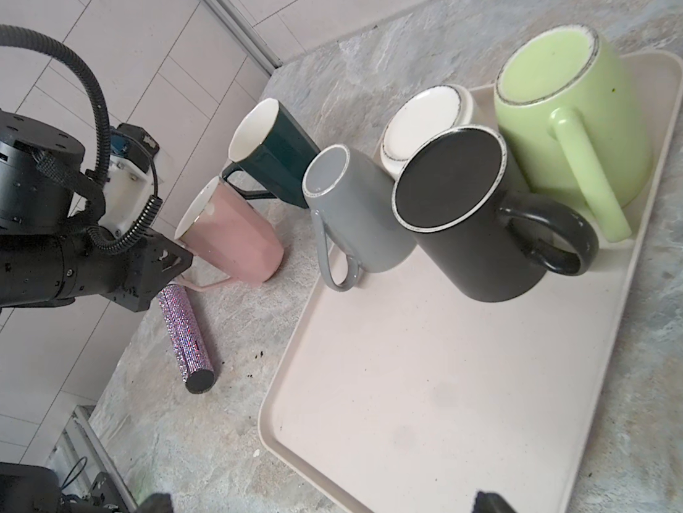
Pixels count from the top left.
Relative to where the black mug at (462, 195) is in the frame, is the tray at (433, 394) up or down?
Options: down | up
down
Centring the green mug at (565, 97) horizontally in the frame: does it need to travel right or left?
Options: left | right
left
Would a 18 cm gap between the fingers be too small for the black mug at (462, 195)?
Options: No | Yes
No
